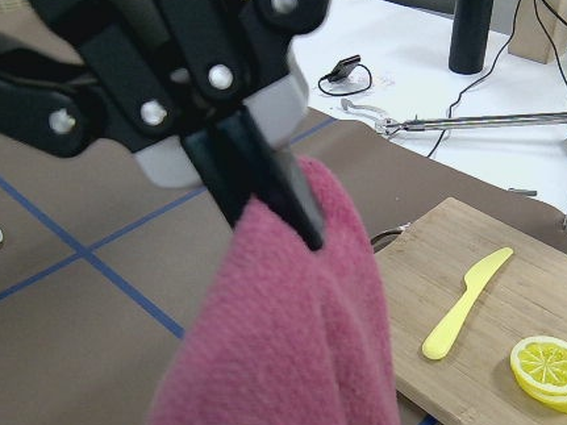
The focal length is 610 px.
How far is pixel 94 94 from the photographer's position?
0.141 meters

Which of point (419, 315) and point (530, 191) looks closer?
point (419, 315)

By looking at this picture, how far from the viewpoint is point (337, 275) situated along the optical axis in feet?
0.515

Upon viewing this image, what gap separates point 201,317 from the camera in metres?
0.132

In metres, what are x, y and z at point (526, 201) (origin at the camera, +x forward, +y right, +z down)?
(0.692, 0.284, -0.013)

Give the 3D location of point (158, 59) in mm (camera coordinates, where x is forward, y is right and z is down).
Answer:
(133, -26, -32)

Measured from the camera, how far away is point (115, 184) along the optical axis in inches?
30.55

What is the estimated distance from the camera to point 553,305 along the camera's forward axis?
1.775ft

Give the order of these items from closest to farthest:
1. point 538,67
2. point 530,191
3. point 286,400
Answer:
point 286,400
point 530,191
point 538,67

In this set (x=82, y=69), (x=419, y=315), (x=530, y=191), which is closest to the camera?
(x=82, y=69)

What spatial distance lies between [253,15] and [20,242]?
0.635 metres

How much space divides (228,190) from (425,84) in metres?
1.125

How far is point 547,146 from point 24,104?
98.4 centimetres

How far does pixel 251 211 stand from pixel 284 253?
0.044ft

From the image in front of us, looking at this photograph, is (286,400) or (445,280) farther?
(445,280)

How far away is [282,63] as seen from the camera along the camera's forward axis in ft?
0.441

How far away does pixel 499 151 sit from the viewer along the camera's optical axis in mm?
985

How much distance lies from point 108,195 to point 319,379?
670mm

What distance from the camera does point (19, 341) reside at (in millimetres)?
574

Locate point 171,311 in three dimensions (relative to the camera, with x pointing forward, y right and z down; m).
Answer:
(0.591, -0.107, 0.095)

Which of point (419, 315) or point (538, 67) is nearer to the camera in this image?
point (419, 315)

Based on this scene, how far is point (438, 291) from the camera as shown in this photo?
565 mm

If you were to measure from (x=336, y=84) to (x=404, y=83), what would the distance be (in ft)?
0.448
